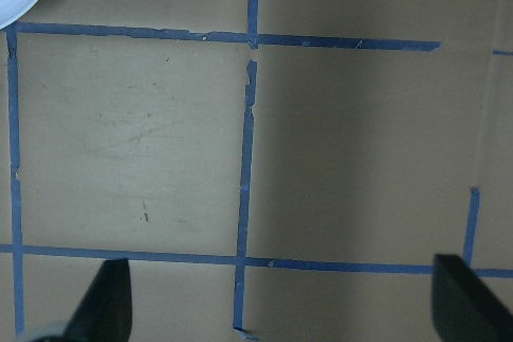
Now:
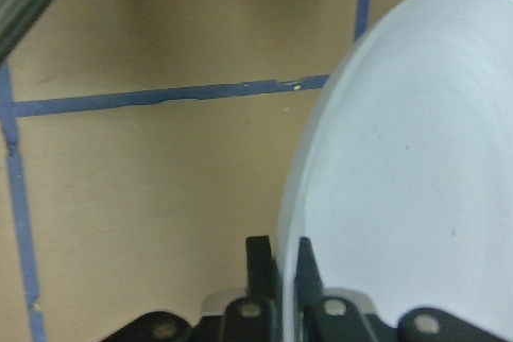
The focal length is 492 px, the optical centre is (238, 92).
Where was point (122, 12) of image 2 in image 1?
out of view
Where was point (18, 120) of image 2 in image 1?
[17, 34]
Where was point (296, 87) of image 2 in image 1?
[204, 37]
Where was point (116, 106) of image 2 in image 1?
[77, 34]
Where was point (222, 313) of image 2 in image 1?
on the gripper
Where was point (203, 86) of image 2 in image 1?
[135, 27]
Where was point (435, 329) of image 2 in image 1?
on the gripper
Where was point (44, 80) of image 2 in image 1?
[34, 10]
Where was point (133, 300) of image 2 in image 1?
[80, 185]
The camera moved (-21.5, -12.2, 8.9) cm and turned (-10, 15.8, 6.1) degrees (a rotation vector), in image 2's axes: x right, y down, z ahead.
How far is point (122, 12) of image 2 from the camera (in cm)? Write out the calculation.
In image 1: out of view, so can't triangulate
Depth ≈ 30.2 cm
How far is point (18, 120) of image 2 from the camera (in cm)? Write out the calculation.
In image 1: (17, 34)
Lens distortion: small
Corrected for the turn = (17, 34) rotated by (10, -15.8, -6.1) degrees = (-200, -39)
Disparity in x = -200 − 18 = -218 px
Pixels from centre = -200 − 238 = -438 px
Depth = (focal length × move right − pixels from centre × move ahead) ÷ disparity = (492 × (-21.5) − (-438) × 8.9) ÷ (-218) = (-10578 − (-3898.2)) ÷ (-218) = -6679.8 ÷ (-218) = 30.6 cm
